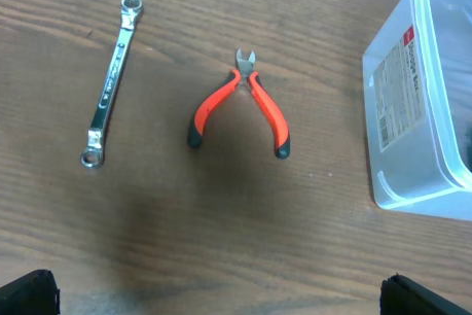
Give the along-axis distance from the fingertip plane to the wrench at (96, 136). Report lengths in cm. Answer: The forward distance from the fingertips along the gripper's pointing direction to the wrench at (96, 136) is 17 cm.
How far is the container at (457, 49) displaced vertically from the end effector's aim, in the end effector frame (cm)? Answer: Relative to where the jaws point in the wrist view, the container at (457, 49) is 4 cm up.
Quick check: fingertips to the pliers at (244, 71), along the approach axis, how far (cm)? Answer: Along where the gripper points, the separation between its tips and the pliers at (244, 71) is 24 cm.
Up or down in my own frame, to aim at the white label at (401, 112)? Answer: Per the wrist feed, pointing the jaws at the white label at (401, 112) needs a move up.
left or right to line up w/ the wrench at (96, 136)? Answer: To bring the tool in line with the wrench at (96, 136), nudge it left.
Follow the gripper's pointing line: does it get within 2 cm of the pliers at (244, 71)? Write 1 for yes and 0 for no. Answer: 0
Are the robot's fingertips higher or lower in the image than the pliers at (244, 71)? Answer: In the image, the robot's fingertips appear lower than the pliers at (244, 71).
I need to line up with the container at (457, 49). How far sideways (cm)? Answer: Measured left/right from the fingertips, the container at (457, 49) sits 24 cm to the right.
